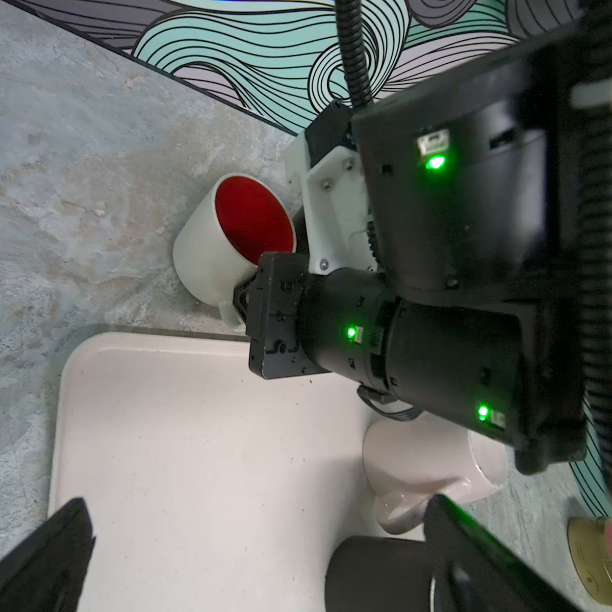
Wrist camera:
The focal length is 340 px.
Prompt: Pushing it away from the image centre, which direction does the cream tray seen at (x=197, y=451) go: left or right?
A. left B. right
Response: A. left

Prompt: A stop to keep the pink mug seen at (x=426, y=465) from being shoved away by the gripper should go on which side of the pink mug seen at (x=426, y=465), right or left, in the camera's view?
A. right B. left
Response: A. right

